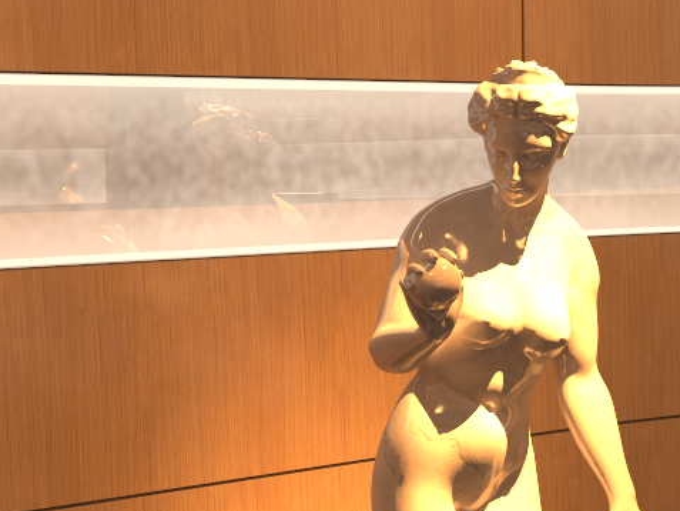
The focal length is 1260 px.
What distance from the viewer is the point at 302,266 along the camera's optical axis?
2.96 metres

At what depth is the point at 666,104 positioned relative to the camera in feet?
11.4

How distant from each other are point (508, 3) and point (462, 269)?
3.41ft

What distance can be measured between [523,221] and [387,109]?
689 millimetres

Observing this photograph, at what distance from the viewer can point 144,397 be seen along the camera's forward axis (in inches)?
109

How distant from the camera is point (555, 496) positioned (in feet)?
11.1

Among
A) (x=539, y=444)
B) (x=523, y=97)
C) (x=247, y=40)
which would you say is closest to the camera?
(x=523, y=97)

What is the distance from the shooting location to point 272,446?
2945 mm

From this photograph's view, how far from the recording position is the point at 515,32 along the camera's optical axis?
324 cm

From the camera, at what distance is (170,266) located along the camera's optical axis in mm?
2795

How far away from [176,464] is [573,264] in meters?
0.99

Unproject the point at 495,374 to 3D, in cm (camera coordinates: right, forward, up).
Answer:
(30, 247, -23)

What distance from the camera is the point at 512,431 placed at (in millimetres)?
2528

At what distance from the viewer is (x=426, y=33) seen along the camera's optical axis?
10.2ft

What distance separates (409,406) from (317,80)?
2.88 ft

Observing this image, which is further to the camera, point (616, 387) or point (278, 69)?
point (616, 387)

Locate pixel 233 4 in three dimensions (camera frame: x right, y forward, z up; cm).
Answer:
(-24, 284, 56)

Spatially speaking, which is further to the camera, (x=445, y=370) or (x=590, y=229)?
(x=590, y=229)

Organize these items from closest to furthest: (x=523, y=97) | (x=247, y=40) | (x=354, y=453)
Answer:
(x=523, y=97) < (x=247, y=40) < (x=354, y=453)

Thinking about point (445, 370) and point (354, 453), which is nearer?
point (445, 370)

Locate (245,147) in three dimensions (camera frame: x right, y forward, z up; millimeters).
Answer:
(-214, 2880, 245)

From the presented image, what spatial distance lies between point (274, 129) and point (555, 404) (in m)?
1.09

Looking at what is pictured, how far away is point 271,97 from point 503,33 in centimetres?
69
